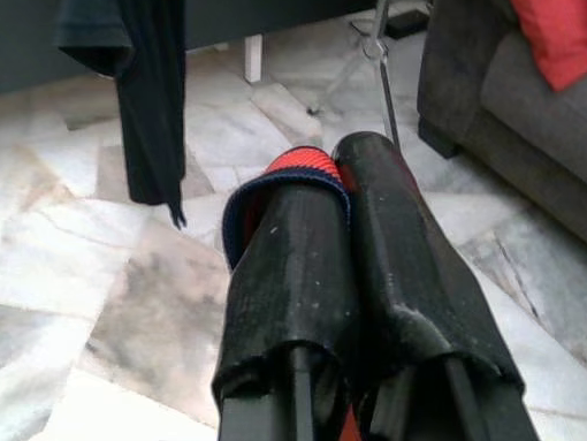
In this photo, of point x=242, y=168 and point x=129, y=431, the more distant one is point x=242, y=168.
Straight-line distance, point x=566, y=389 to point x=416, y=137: 72.3 cm.
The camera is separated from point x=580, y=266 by 107.6 cm.
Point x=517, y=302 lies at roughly 100.0 cm from the camera.
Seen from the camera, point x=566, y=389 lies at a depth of 88.7 cm.
